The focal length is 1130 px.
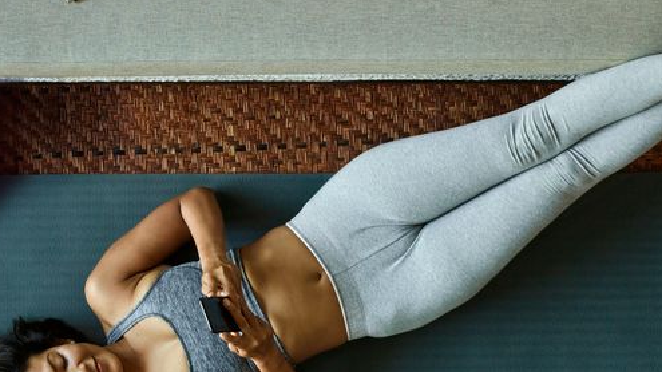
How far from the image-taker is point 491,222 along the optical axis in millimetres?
2154

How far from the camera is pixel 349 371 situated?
7.87 feet

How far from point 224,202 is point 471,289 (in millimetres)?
594

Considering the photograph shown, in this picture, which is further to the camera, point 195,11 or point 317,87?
point 317,87

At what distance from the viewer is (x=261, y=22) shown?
211cm

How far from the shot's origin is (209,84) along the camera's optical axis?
254cm

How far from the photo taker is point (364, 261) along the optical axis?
2206mm

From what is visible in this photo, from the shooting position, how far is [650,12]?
2.07m

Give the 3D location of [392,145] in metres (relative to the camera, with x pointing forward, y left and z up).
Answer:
(2.21, -0.12, 0.08)

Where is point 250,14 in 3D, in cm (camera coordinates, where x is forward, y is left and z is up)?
(211, 15, 32)

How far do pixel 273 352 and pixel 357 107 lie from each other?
63cm

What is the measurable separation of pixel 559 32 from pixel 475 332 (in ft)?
2.26

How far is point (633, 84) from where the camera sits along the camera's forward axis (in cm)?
205

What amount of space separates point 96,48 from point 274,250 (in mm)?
515

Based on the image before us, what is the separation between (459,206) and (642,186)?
0.46 m

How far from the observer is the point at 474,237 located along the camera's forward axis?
2160 millimetres

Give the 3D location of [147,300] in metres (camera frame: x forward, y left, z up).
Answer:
(2.26, 0.36, -0.23)

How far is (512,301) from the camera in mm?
2401

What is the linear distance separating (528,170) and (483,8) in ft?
1.08
